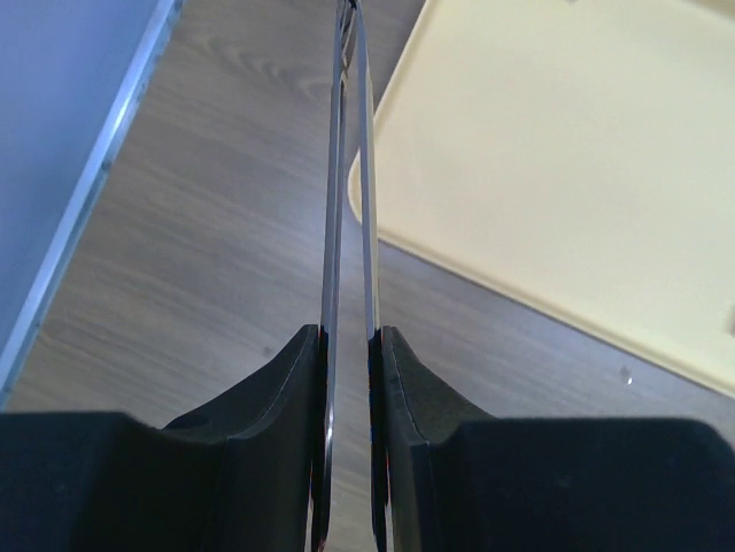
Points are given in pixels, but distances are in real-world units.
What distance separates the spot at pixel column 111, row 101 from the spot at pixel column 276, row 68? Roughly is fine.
Around 114 mm.
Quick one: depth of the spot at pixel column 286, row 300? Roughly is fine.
About 292 mm.
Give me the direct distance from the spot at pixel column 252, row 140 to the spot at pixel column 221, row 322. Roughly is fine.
About 120 mm.
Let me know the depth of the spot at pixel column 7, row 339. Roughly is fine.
Approximately 300 mm.
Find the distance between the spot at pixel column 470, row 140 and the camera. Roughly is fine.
I'd say 285 mm.
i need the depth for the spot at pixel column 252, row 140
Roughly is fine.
That's 292 mm.
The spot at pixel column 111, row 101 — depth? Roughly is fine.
Close to 298 mm.
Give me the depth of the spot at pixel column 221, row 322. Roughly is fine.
Estimated at 294 mm.
